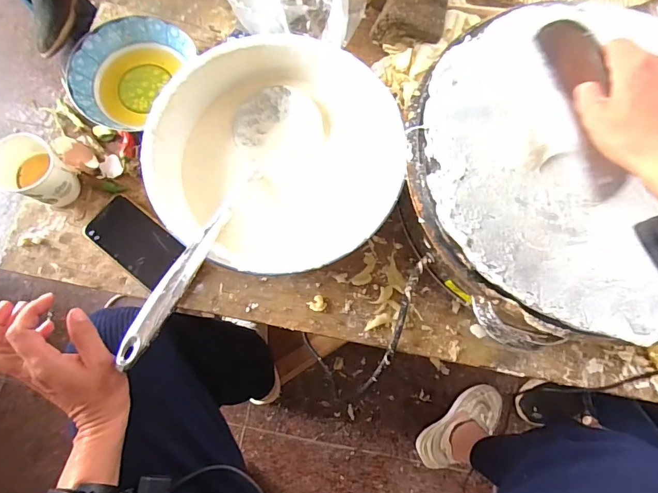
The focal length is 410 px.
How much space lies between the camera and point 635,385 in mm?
522

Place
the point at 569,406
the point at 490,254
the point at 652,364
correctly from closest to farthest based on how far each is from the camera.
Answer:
1. the point at 490,254
2. the point at 652,364
3. the point at 569,406

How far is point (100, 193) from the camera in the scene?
0.569 meters

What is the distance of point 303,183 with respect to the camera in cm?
53.2

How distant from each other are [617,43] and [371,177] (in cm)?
25.6

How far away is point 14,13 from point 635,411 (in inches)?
75.21

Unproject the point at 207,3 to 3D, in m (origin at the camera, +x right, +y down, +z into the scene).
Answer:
(-0.193, -0.385, 0.653)

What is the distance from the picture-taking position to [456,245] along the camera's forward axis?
40.5 cm

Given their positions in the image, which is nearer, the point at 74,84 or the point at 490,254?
the point at 490,254

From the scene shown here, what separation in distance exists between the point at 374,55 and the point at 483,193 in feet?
1.099

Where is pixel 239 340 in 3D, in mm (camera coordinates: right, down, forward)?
(-144, 151, 667)

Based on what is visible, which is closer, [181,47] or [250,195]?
[250,195]

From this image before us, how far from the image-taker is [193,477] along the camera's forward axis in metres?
0.398

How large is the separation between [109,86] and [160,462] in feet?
1.625

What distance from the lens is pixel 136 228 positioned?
0.540 m

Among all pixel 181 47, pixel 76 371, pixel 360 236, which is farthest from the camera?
pixel 181 47

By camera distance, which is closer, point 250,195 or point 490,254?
point 490,254

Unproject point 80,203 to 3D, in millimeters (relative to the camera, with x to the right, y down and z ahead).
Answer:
(-337, -59, 559)

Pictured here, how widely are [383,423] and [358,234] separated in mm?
652

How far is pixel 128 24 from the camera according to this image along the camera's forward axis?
1.930 ft

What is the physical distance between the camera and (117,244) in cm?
54.3

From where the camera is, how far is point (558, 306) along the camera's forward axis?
0.390m

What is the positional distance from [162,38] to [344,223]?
0.393 meters
